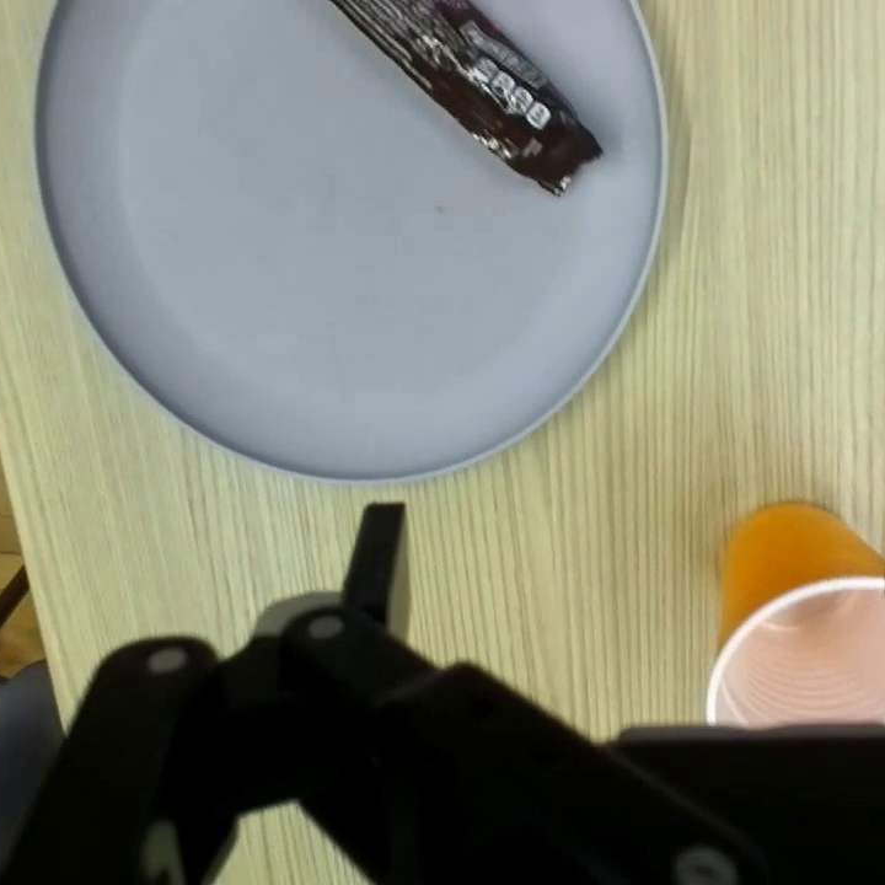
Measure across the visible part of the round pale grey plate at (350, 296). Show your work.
True size ~ 25.9 cm
Edge pixels: (54, 240), (655, 240)
Size in the image = 655 - 54 = 601 px
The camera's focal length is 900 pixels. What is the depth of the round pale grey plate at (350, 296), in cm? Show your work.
Depth = focal length * true size / size in the image = 900 * 25.9 / 601 = 38.8 cm
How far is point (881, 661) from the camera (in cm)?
39.3
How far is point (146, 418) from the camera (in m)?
0.418
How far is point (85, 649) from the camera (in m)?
0.444
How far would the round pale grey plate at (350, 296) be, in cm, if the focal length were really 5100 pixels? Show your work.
Depth = focal length * true size / size in the image = 5100 * 25.9 / 601 = 219.8 cm
